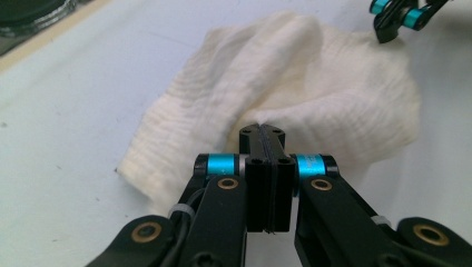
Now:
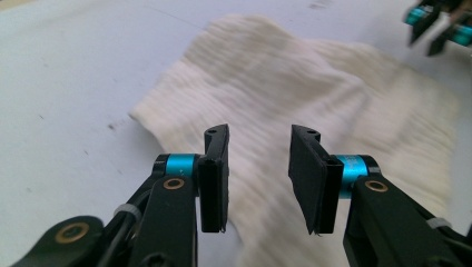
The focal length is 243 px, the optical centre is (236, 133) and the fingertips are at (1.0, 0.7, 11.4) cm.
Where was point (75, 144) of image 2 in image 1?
[88, 191]
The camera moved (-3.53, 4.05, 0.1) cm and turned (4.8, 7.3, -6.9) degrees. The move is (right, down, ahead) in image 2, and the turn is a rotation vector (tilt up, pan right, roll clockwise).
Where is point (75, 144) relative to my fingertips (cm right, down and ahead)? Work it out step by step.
In image 1: (88, 191)
Lens distortion: small
With the camera's turn undone = (88, 191) rotated by (-4.8, -7.3, 6.9) degrees = (29, 197)
Disparity in y = 197 − 144 = 53 px
Pixels from centre = 197 − 133 = 64 px
Depth = (focal length × move down − pixels from centre × move ahead) ÷ disparity = (243 × 4.05 − 64 × 0.1) ÷ 53 = (984.15 − 6.4) ÷ 53 = 977.75 ÷ 53 = 18.4 cm
Right of the camera = (x − centre x) × depth ÷ focal length = (75 − 236) × 18.4 ÷ 243 = -12.2 cm
Down from the camera = (y − centre y) × depth ÷ focal length = (144 − 133) × 18.4 ÷ 243 = 0.8 cm
From the fingertips = (right, down, depth) − fingertips = (-12.2, 0.8, 18.4) − (1.0, 0.7, 11.4) = (-13.2, 0.1, 7.0) cm
Would the fingertips close on that exact spot? no
